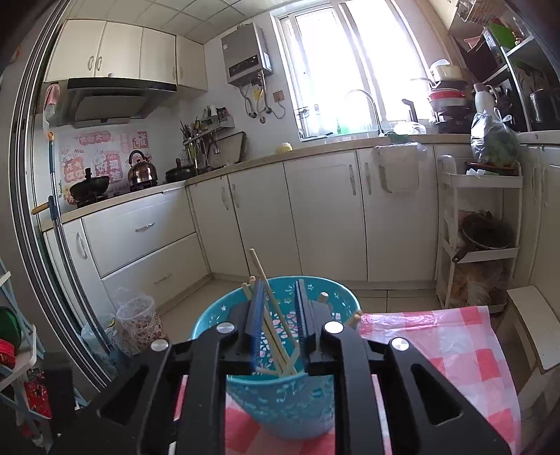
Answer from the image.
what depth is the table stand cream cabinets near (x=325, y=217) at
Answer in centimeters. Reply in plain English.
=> Along the camera's viewing axis, the table stand cream cabinets near (x=325, y=217) is 104.8 centimeters out.
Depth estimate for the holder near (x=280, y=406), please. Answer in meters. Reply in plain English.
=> Relative to the camera, the holder near (x=280, y=406) sits at a depth of 0.113 meters.
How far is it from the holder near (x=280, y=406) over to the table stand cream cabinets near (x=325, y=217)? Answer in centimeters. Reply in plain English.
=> distance from the holder near (x=280, y=406) to the table stand cream cabinets near (x=325, y=217) is roughly 98.3 centimeters
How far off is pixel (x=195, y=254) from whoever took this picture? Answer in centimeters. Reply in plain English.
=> From where the picture was taken, pixel (x=195, y=254) is about 144.4 centimeters away.
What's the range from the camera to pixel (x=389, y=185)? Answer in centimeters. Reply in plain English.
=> The camera sees pixel (x=389, y=185) at a depth of 77.4 centimeters.
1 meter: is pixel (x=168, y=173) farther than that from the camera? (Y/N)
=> Y
